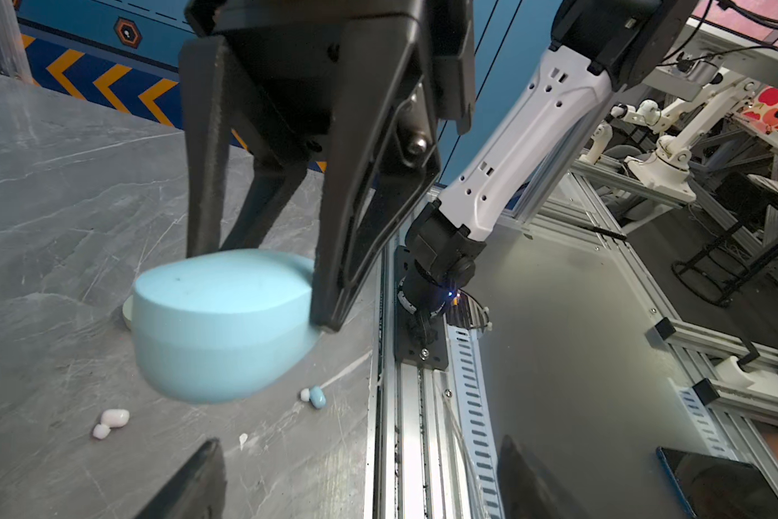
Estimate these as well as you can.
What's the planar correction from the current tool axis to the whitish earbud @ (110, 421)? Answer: Left 8.6 inches; down 7.3 inches
